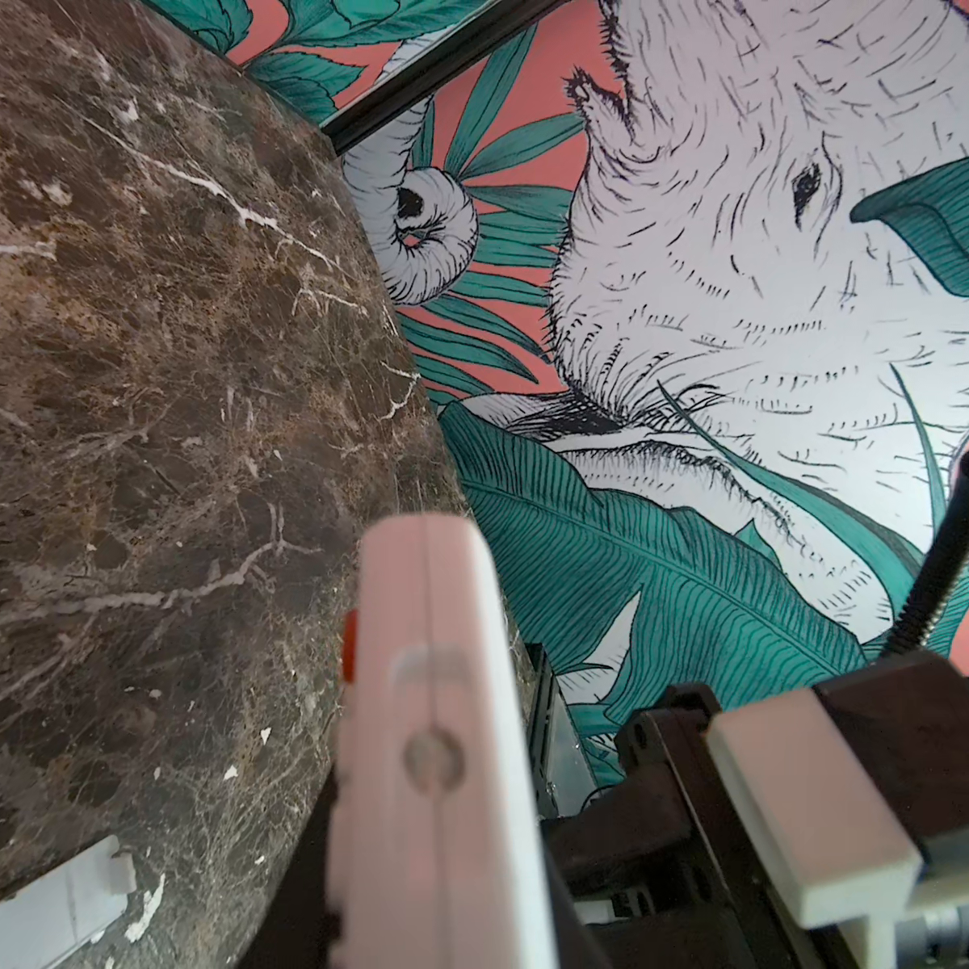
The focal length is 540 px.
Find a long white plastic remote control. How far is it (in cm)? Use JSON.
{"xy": [434, 876], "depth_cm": 5.4}
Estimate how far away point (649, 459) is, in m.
0.706
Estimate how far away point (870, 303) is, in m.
0.599
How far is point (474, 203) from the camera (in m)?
0.711
